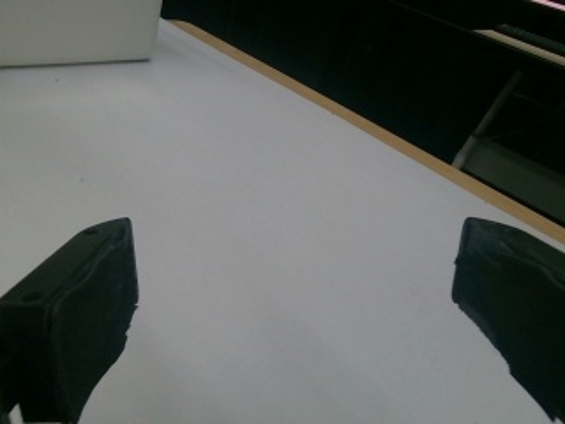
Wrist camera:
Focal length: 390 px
Depth ordering question: point [103, 242] in front of point [502, 32] relative to the camera? Answer yes or no.
=> Yes
What's the depth of point [419, 170] in this frame, in cm? Reply in plain English.
=> Its depth is about 41.7 cm.
i need the depth for point [500, 113]
(Unit: cm) Reply in plain English.
=> Point [500, 113] sits about 151.3 cm away.
Point [502, 32] from point [154, 352], distance, in cm? Reply in plain English.
=> 148.9 cm
Which object has the greater depth, point [154, 352] or point [534, 174]? Reply in plain English.
=> The more distant is point [534, 174].
